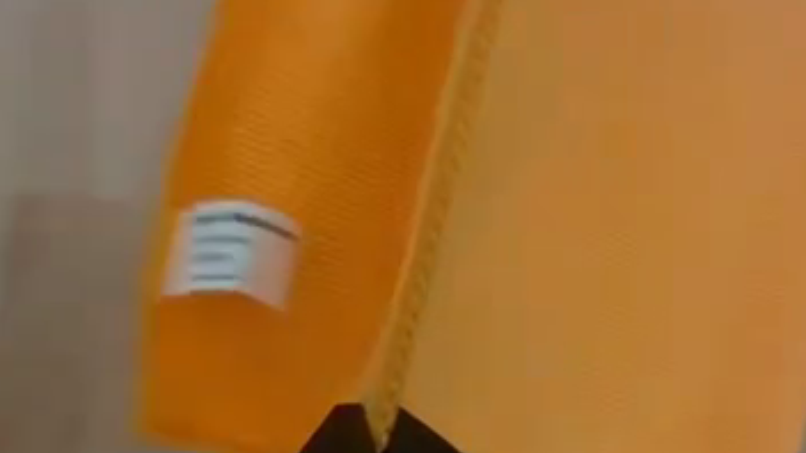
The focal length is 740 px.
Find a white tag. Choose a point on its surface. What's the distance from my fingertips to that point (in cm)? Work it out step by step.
Where the fingertips would meet: at (381, 450), depth: about 11.0 cm
White tag: at (232, 255), depth: about 15.7 cm
Ahead = object depth - fingertip depth = 15.7 - 11.0 = 4.7 cm
Right of the fingertips: about -2.7 cm
Down from the fingertips: about -3.3 cm
Straight-line distance = sqrt(ahead^2 + right^2 + down^2) = sqrt(4.7^2 + (-2.7)^2 + (-3.3)^2) = 6.3 cm
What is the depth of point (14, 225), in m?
0.162
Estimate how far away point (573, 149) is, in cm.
19.1
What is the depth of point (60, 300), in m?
0.164
